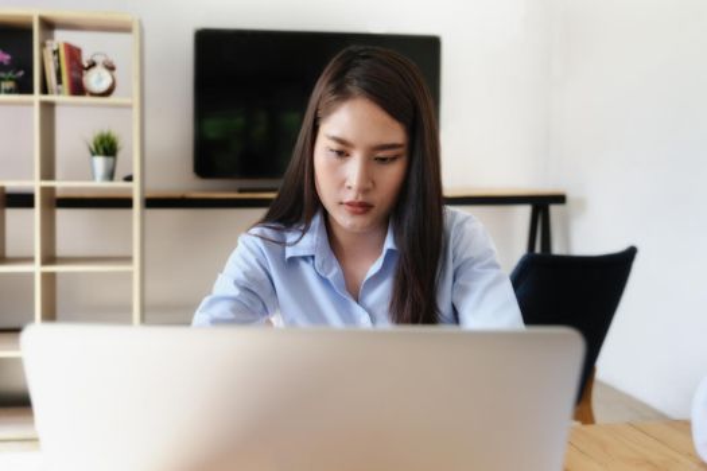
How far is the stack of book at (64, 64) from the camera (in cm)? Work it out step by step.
Edges: (64, 41), (64, 94)
Real span ≈ 19.6 cm
Span in pixels = 94 − 41 = 53 px
Focal length ≈ 830 px
Distance = focal length × real span / span in pixels = 830 × 19.6 / 53 = 306.9 cm
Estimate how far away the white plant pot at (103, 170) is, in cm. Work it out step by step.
Edges: (102, 155), (102, 181)
Real span ≈ 10.3 cm
Span in pixels = 181 − 155 = 26 px
Distance = focal length × real span / span in pixels = 830 × 10.3 / 26 = 328.8 cm
